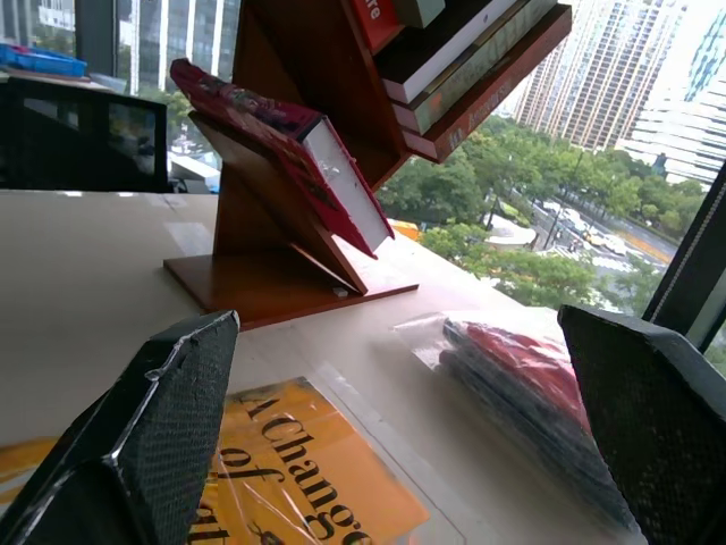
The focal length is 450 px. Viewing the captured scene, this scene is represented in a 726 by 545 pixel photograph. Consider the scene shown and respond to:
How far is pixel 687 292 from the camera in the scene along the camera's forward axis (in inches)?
21.70

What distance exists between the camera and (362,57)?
0.37m

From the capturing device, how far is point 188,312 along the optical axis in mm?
427

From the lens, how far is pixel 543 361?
1.128 ft

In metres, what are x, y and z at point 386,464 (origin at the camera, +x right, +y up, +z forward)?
(0.020, -0.130, 0.304)

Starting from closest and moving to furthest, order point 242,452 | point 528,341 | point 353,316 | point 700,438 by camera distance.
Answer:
point 700,438 → point 242,452 → point 528,341 → point 353,316

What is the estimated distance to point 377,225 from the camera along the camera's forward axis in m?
0.41

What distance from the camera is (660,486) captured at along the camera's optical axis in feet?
0.22

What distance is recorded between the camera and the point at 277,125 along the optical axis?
0.32 meters

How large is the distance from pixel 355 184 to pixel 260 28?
23.1 cm

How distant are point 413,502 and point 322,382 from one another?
5.51 inches

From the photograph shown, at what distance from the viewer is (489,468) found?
0.32 meters

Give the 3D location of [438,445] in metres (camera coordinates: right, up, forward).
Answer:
(0.060, -0.127, 0.330)

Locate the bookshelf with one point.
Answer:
[284,279]

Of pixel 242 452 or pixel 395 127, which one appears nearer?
pixel 242 452

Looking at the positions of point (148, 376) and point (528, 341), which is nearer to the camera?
point (148, 376)

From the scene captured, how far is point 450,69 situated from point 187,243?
1.231 ft

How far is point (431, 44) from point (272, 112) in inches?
5.86

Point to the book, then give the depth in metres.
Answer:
[297,153], 0.332 metres
